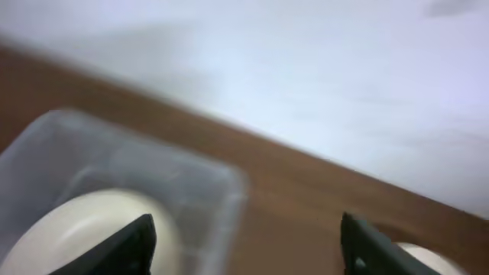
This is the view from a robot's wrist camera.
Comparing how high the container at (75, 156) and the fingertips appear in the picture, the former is higher.
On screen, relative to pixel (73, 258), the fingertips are higher.
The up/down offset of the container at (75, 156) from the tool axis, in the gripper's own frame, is 13.3 cm down.
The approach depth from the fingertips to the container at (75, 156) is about 29.3 cm.
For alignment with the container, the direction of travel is left.
